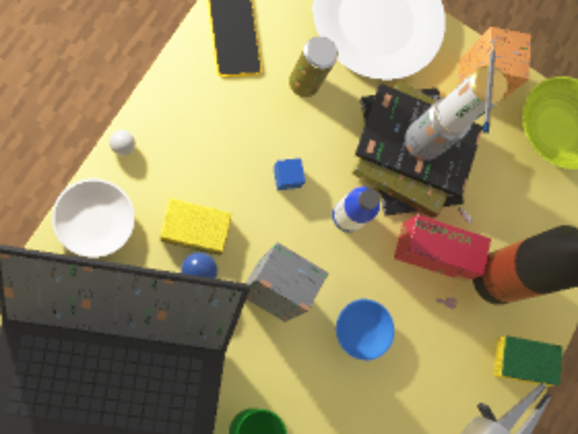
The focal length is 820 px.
[request] camera distance: the can located at [471, 100] less than the bowl located at [364, 329]?
(1) Yes
(2) No
[reply] 1
[request] the depth at the bottle located at [356, 209]?
(1) 1.23 metres
(2) 2.40 metres
(3) 4.67 metres
(4) 0.63 metres
[reply] 1
[request] Which is more close to camera, the spot at pixel [459, 242] or the spot at pixel [3, 58]?
(1) the spot at pixel [3, 58]
(2) the spot at pixel [459, 242]
[reply] 2
[request] What's the distance to the spot at pixel [75, 290] from the camera position?
(1) 4.91 metres
(2) 0.52 metres
(3) 2.33 metres
(4) 1.11 metres
[reply] 4
[request] what depth is the sponge located at [195, 226] at
(1) 2.38 metres
(2) 1.25 metres
(3) 0.66 metres
[reply] 2
[request] What's the camera's distance to the spot at pixel [120, 238]?
(1) 1.24 metres
(2) 0.72 metres
[reply] 1
[request] Tell me the distance from the viewpoint to the spot at pixel [110, 342].
(1) 0.70 metres
(2) 2.09 metres
(3) 1.21 metres
[reply] 3
